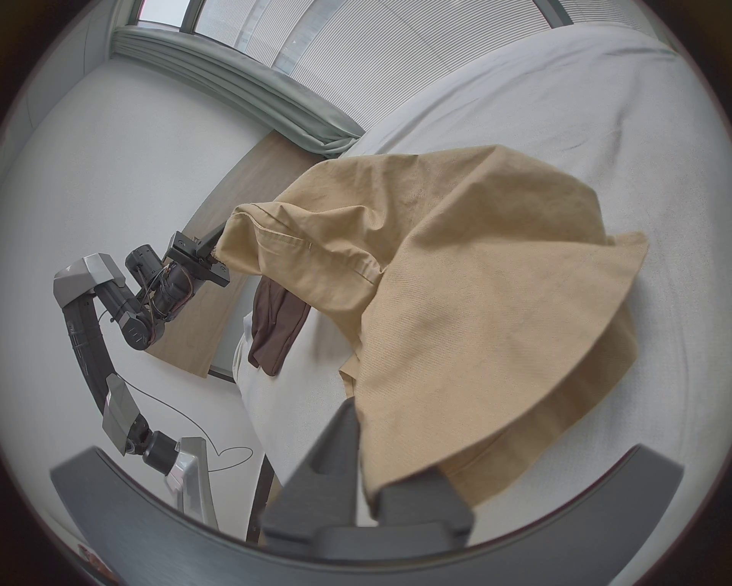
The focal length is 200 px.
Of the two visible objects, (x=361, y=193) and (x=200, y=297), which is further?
(x=200, y=297)

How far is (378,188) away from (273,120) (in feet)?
4.36

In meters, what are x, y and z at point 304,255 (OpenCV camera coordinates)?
(-0.059, -0.037, 0.184)

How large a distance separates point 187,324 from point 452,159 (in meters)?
1.00

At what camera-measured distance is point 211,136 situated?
784 mm

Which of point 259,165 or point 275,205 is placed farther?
point 259,165

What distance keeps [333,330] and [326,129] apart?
1284 mm

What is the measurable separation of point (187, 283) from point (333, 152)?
122.0 cm

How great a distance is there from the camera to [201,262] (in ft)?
0.75

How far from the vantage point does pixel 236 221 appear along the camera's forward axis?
8.06 inches

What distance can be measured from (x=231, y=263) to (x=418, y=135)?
1.542 feet

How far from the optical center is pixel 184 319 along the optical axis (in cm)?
64.5

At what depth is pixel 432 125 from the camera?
35.0 centimetres

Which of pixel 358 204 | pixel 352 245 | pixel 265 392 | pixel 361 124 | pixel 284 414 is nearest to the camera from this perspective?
pixel 352 245

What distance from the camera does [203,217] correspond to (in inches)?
29.35

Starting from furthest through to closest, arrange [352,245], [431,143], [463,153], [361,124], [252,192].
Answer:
1. [361,124]
2. [252,192]
3. [431,143]
4. [352,245]
5. [463,153]

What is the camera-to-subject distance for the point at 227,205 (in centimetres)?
81.8

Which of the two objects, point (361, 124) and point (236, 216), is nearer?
point (236, 216)

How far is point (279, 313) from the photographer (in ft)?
1.46

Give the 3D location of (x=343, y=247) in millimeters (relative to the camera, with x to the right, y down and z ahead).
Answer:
(-20, -42, 175)

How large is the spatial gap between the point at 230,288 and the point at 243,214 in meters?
0.77

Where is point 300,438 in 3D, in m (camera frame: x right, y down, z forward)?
(-0.089, 0.198, 0.224)

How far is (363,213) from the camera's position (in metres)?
0.18
